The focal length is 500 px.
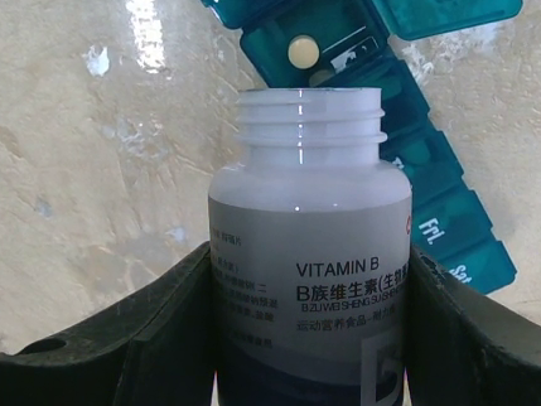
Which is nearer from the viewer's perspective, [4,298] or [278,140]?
[278,140]

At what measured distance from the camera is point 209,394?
0.410 feet

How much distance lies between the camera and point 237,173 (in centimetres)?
11.2

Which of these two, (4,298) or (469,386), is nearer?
(469,386)

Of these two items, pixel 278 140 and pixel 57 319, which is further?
pixel 57 319

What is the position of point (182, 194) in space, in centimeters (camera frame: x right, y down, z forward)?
(-3.5, -0.3, 20.3)

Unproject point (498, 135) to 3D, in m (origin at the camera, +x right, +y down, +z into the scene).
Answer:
(0.088, -0.026, 0.184)

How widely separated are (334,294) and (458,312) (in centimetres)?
2.6

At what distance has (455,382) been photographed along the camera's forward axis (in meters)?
0.087

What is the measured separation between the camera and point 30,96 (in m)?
0.180

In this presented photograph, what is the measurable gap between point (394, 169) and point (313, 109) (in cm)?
2.5

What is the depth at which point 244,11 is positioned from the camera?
139mm

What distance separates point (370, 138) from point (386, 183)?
0.011 m

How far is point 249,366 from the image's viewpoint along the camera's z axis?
0.371 feet

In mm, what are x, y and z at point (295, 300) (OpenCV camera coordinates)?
(5, 21, 105)

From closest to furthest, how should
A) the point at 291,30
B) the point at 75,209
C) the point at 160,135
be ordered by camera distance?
the point at 291,30
the point at 160,135
the point at 75,209

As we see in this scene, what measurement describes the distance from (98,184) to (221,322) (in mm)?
104

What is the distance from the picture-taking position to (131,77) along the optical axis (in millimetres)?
175

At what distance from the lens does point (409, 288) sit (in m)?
0.123

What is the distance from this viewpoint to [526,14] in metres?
0.158

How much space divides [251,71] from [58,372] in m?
0.137

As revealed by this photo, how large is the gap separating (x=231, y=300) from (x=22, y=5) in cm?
12.0

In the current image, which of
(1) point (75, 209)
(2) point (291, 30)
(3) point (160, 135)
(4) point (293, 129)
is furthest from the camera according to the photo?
(1) point (75, 209)
